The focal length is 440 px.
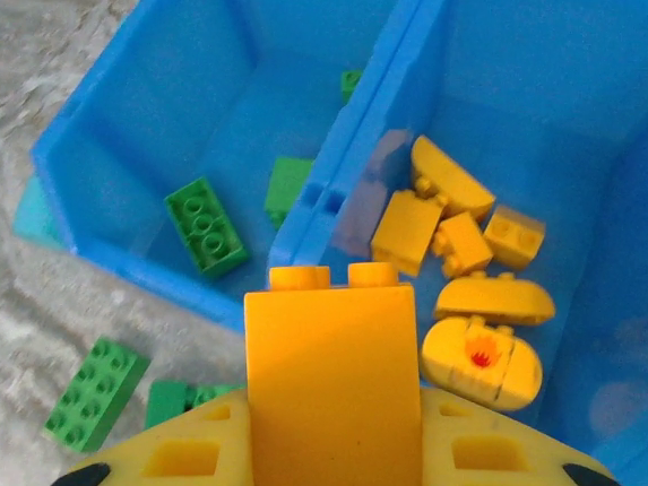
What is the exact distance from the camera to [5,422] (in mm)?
292

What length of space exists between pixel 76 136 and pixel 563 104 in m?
0.298

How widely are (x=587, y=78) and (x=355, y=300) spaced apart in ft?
0.871

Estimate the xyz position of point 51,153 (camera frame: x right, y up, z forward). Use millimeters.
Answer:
(-139, 46, 226)

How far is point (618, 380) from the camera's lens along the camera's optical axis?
7.01 inches

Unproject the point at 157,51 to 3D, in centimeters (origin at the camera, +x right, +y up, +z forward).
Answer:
(-10.0, 11.5, 26.7)

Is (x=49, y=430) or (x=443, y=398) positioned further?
(x=49, y=430)

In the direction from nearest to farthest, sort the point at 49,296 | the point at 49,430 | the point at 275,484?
the point at 275,484 < the point at 49,430 < the point at 49,296

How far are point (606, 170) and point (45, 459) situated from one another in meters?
0.414

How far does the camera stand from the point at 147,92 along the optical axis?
271mm

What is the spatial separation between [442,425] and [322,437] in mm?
21

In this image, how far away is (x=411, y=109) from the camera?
0.810 ft

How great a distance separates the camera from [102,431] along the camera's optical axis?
273 millimetres

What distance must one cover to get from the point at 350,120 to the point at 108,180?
15.5cm

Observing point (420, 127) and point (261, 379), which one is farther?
point (420, 127)

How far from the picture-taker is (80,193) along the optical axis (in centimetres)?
25.0

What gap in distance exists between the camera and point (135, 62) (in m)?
0.255

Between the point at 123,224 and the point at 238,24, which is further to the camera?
the point at 238,24

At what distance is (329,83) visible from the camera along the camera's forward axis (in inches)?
13.78

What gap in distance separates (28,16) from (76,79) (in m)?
0.107

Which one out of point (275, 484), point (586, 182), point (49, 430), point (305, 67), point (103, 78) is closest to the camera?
point (275, 484)

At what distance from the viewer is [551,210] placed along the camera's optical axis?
0.290 metres

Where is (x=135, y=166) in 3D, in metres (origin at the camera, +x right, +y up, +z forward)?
(-0.120, 0.049, 0.282)
